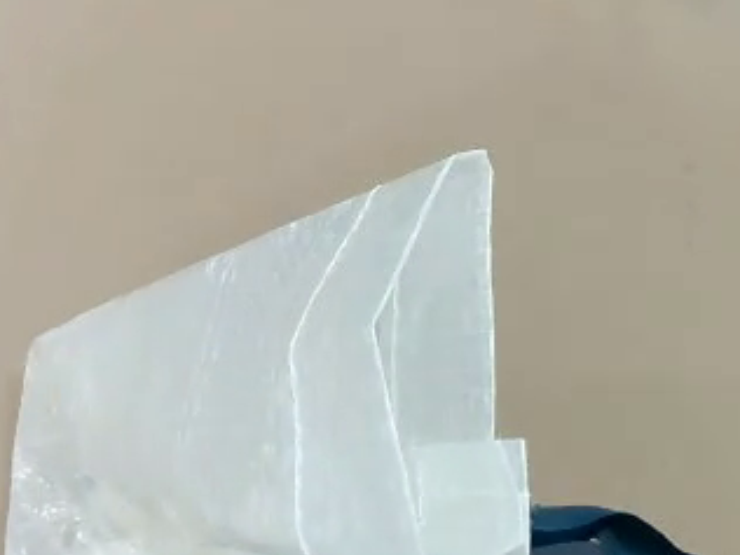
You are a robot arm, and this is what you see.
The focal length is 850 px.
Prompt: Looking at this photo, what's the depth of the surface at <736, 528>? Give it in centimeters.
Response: 44.4 centimetres

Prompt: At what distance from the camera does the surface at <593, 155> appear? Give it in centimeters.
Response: 47.2 centimetres

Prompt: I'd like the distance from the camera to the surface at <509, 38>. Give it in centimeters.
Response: 47.2 centimetres

